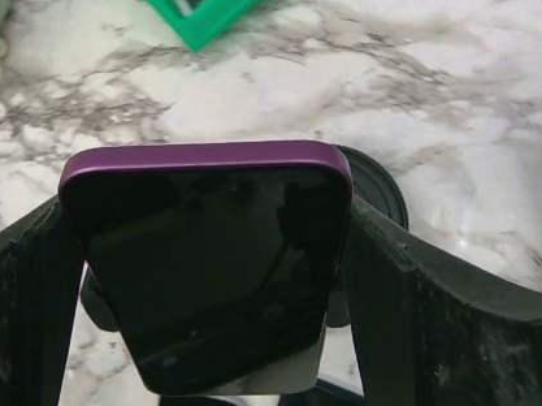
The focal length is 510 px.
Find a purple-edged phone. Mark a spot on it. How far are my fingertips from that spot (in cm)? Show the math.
Where the fingertips would meet: pixel (210, 206), depth: about 14.9 cm
Purple-edged phone: pixel (213, 240), depth: about 13.5 cm
Forward = object depth - fingertip depth = 13.5 - 14.9 = -1.4 cm
Right of the fingertips: about 0.2 cm
Down from the fingertips: about 0.7 cm
Straight-line distance = sqrt(forward^2 + right^2 + down^2) = sqrt((-1.4)^2 + 0.2^2 + 0.7^2) = 1.6 cm
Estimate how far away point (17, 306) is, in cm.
9.8
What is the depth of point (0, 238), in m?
0.106
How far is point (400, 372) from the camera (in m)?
0.092
